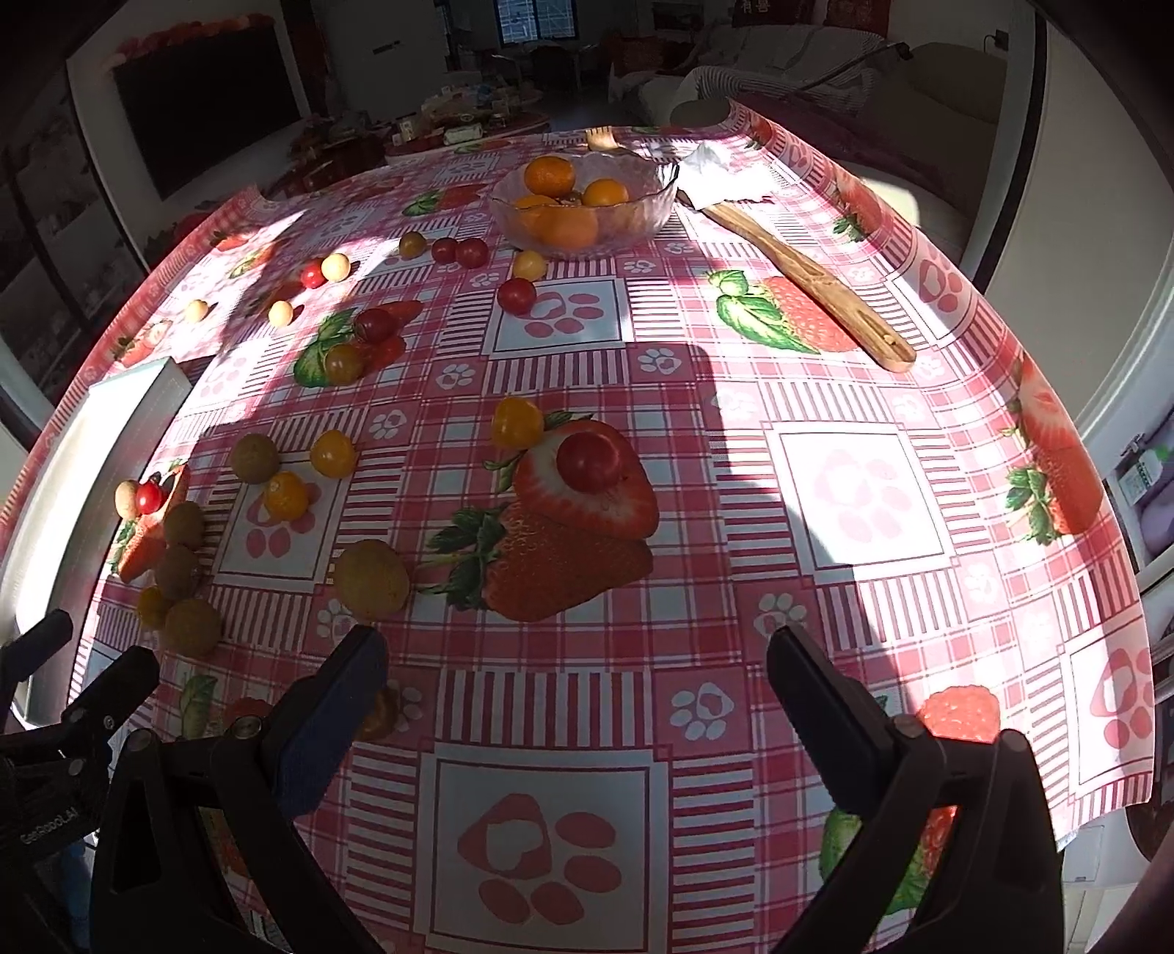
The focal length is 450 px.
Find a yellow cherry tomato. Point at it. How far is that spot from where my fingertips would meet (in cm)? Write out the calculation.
Where the fingertips would meet: pixel (579, 625), depth ≈ 12.9 cm
Yellow cherry tomato: pixel (519, 425), depth ≈ 16.5 cm
Forward = object depth − fingertip depth = 16.5 − 12.9 = 3.6 cm
Right of the fingertips ≈ -2.2 cm
Down from the fingertips ≈ -6.4 cm
Distance = √(forward² + right² + down²) = √(3.6² + (-2.2)² + (-6.4)²) = 7.7 cm
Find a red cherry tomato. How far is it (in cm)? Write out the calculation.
Position in the image: (588, 459)
Edges: (556, 462), (620, 462)
Apparent size = 620 − 556 = 64 px
Real size ≈ 2.2 cm
Distance from the camera = focal length × real size / apparent size = 450 × 2.2 / 64 = 15.5 cm
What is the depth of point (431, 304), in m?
0.25
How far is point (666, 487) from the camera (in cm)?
16.3
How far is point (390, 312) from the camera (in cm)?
24.9
